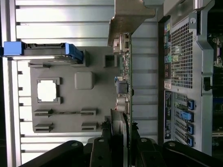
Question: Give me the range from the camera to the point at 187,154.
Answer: 9.1 centimeters

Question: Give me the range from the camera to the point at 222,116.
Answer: 38.8 centimeters

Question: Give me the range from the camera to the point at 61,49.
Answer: 23.8 centimeters

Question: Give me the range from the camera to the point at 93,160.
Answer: 8.2 centimeters

